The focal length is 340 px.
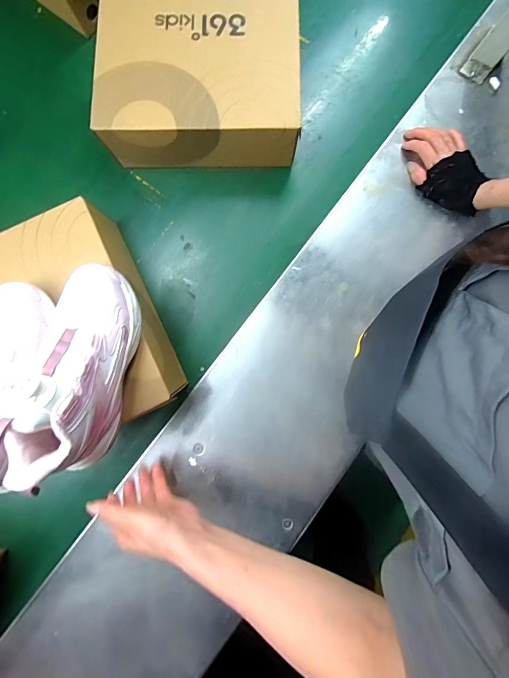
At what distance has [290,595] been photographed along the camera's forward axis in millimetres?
353

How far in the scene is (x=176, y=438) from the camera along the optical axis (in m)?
0.52

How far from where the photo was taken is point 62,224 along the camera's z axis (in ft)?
1.38

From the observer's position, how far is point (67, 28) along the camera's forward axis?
1.689 feet

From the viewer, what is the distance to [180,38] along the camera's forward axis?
0.41 m

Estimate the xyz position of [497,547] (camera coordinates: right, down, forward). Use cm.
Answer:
(10.8, 8.8, 17.3)

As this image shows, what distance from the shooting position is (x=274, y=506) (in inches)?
20.46

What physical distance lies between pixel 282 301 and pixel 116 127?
332 millimetres

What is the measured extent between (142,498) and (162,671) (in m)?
0.24

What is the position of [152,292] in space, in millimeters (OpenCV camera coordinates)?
(-160, -83, 531)

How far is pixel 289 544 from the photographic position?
1.679 feet

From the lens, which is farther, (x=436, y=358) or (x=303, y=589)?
(x=303, y=589)

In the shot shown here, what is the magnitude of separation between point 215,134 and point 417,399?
15.81 inches

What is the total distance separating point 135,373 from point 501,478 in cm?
36.0

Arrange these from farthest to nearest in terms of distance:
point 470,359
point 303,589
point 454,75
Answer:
1. point 454,75
2. point 303,589
3. point 470,359

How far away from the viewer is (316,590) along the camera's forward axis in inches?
13.98

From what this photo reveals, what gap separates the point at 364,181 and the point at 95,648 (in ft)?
2.45

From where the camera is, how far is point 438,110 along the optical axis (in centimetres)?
49.0

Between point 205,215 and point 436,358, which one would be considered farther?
point 205,215

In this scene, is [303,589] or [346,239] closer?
[303,589]

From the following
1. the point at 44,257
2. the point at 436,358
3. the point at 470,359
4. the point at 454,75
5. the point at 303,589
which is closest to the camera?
the point at 470,359

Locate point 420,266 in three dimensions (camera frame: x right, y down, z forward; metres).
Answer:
(0.248, -0.117, 0.498)

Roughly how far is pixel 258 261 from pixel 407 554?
15.64 inches
